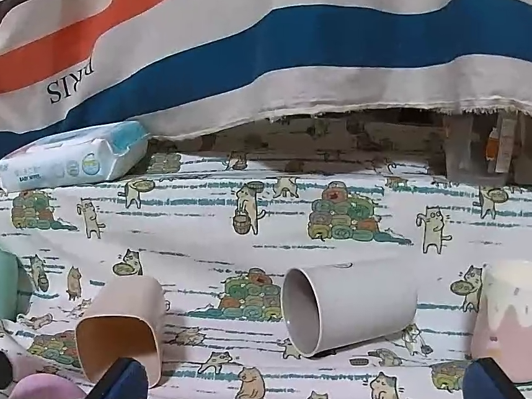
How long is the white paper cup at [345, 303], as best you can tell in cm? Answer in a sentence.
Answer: That's around 13.2 cm.
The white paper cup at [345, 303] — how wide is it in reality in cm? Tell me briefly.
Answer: Roughly 7.3 cm.
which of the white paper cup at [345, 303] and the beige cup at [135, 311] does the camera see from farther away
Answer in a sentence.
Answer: That's the white paper cup.
